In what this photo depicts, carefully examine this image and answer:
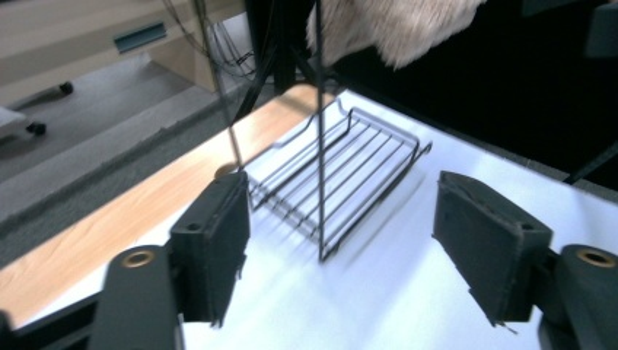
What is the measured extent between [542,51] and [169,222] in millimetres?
1128

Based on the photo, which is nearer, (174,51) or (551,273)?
(551,273)

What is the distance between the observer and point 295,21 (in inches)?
53.29

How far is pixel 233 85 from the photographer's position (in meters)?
1.700

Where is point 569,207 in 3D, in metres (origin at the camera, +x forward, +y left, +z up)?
(0.383, -0.317, -0.040)

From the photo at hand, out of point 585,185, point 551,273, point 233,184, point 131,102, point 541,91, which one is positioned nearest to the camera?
point 551,273

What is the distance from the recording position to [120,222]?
15.26 inches

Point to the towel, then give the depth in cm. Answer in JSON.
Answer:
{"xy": [392, 25], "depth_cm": 19.2}

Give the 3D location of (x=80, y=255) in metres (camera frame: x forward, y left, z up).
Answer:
(0.355, 0.259, -0.091)

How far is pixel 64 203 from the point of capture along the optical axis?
3.784 ft

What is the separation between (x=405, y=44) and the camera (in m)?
0.195

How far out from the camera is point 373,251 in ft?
1.126

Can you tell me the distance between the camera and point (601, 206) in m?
0.383

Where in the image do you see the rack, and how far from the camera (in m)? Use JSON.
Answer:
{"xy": [343, 175], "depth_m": 0.420}

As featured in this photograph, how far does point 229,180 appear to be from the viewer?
0.310ft

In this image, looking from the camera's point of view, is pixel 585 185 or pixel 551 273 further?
pixel 585 185

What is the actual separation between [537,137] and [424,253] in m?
1.069

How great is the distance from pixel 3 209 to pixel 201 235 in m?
1.525

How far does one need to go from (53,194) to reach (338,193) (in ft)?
4.169
